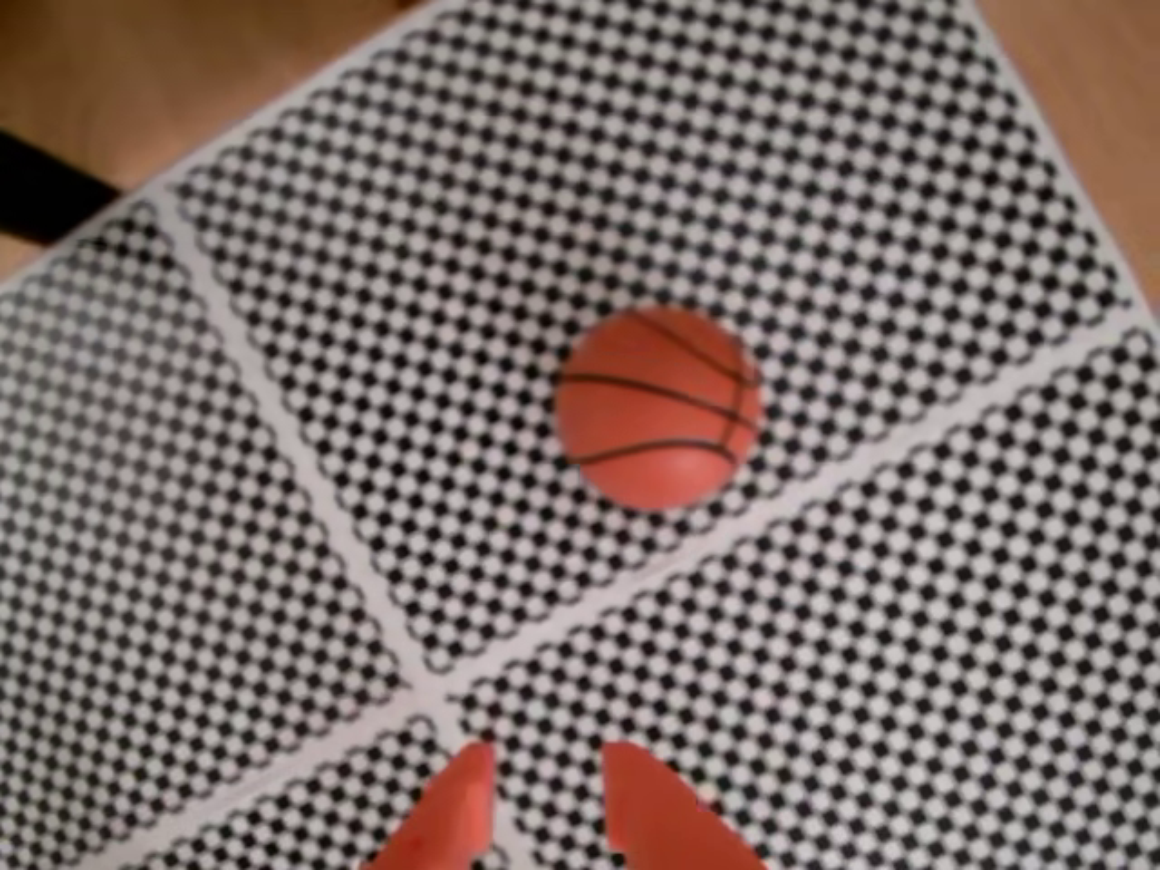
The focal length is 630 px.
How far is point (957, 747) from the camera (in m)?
0.229
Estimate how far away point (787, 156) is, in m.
0.223
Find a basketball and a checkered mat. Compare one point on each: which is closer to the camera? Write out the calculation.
Basketball: at (655, 406), depth ≈ 16.9 cm
Checkered mat: at (870, 618), depth ≈ 22.9 cm
Depths: 16.9 < 22.9
Closer: basketball
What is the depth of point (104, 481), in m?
0.238
